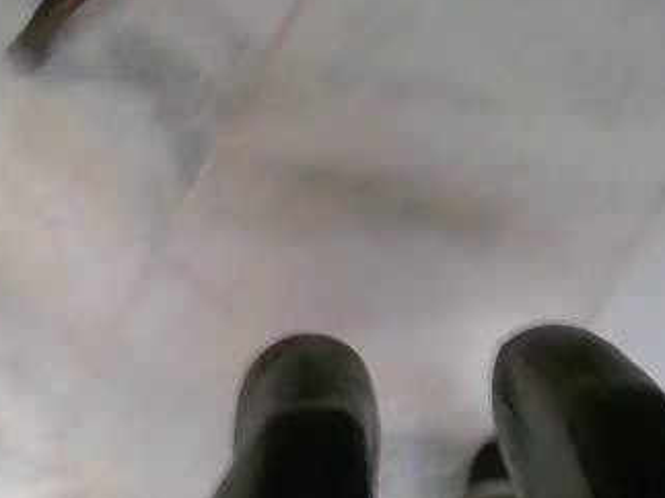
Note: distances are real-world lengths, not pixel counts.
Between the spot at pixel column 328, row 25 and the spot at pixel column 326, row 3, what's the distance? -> 19 millimetres
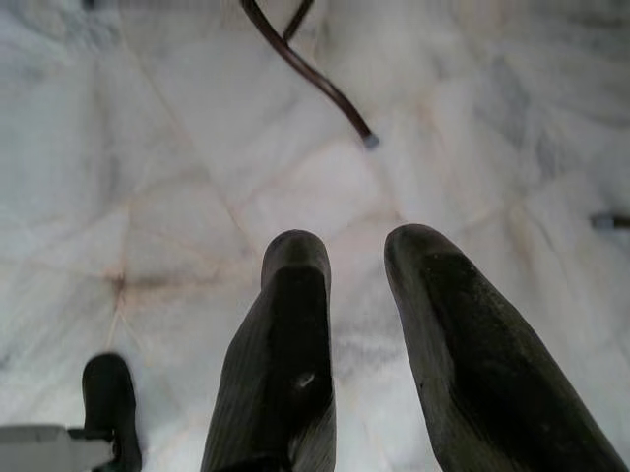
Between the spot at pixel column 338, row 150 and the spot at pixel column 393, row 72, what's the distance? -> 226 millimetres
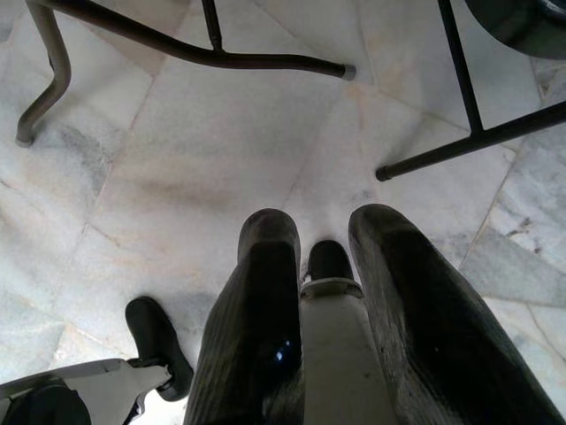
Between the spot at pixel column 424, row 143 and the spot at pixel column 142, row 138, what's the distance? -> 515 millimetres
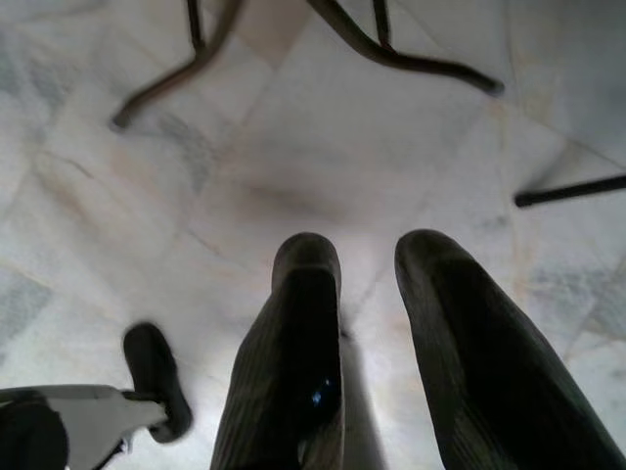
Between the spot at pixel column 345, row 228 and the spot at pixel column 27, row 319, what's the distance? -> 547 millimetres
